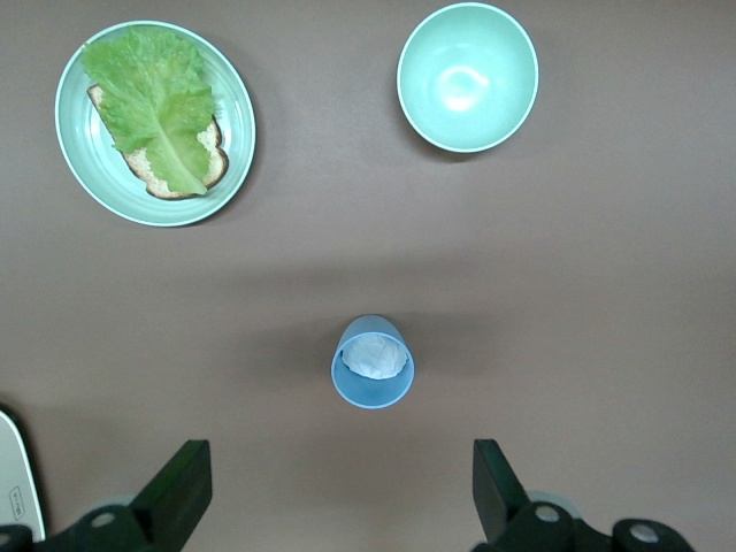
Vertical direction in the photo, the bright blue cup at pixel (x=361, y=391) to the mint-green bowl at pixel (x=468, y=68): up.
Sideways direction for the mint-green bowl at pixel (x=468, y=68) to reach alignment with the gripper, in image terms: left.
